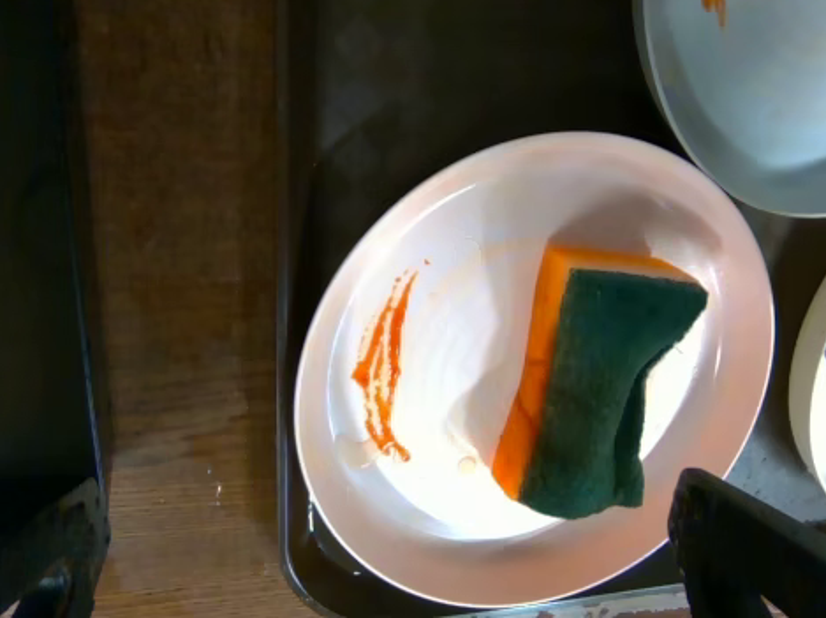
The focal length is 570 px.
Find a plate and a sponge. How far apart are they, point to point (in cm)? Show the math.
Plate: at (580, 189), depth: about 20.6 cm
Sponge: at (620, 303), depth: about 19.1 cm
Difference across the image: about 4.2 cm
Depth difference = 20.6 - 19.1 = 1.5 cm
Total distance = sqrt(difference across the image^2 + depth difference^2) = sqrt(4.2^2 + 1.5^2) = 4.5 cm
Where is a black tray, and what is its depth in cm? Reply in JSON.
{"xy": [435, 71], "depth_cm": 18.9}
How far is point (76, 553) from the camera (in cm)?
8.6
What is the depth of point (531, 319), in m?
0.22
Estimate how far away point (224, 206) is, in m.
0.19
